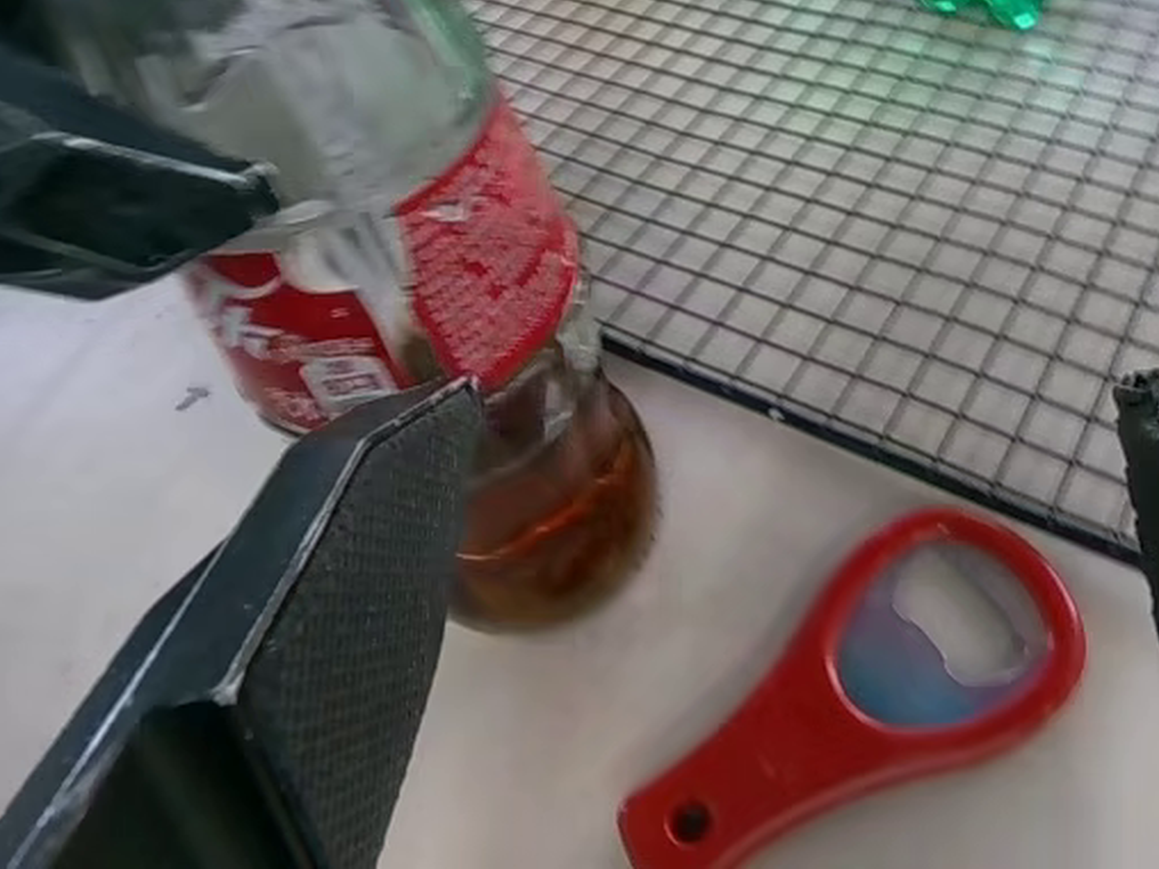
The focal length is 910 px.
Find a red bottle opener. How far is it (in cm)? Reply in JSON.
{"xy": [863, 708], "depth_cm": 16.6}
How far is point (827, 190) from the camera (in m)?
0.257
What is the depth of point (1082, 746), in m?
0.155
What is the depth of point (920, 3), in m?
0.309
